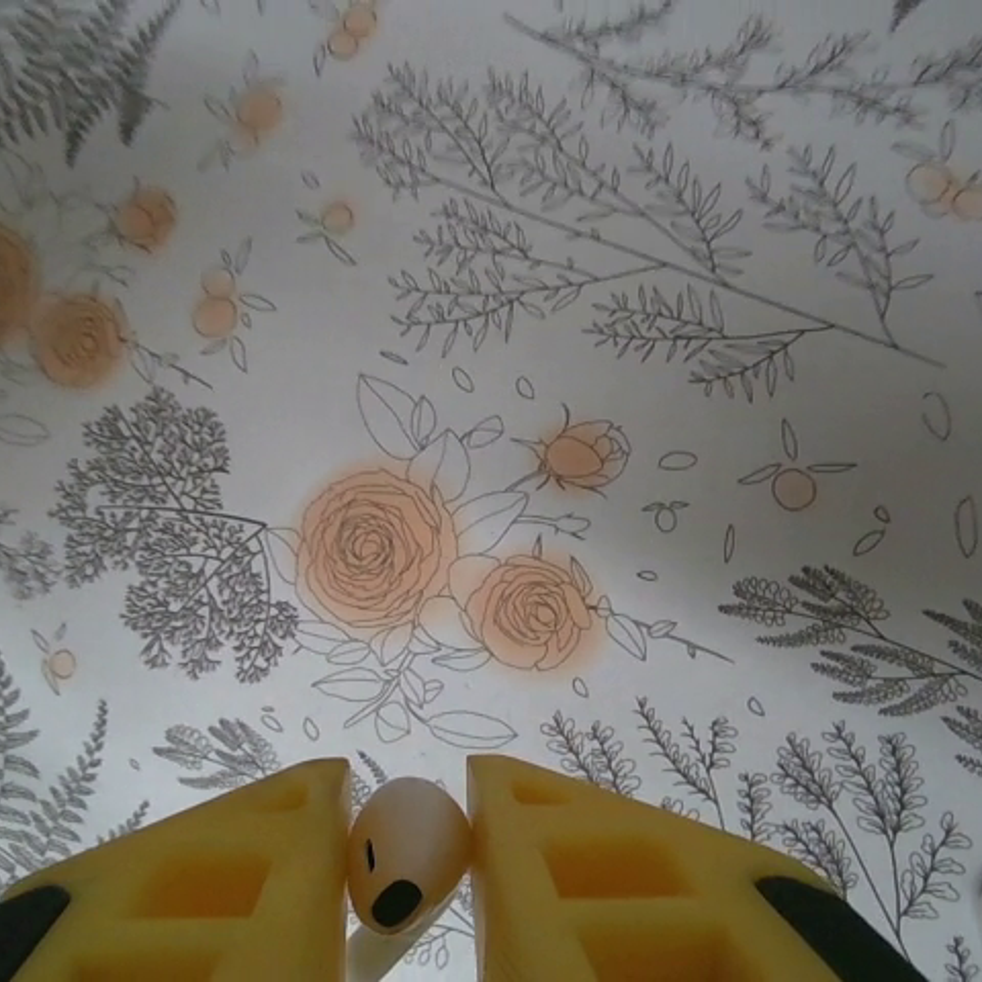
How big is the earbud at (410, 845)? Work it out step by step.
Real span ≈ 1.4 cm
Endpoints: (358, 915), (446, 797)
Apparent span = sqrt((446 - 358)^2 + (915 - 797)^2) = 147 px
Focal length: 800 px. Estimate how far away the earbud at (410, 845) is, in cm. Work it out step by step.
Depth = focal length * real span / apparent span = 800 * 1.4 / 147 = 7.6 cm
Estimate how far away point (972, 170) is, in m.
0.179
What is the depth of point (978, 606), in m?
0.167
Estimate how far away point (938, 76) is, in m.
0.184
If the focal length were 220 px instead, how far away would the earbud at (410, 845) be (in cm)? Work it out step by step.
Depth = focal length * real span / apparent span = 220 * 1.4 / 147 = 2.1 cm
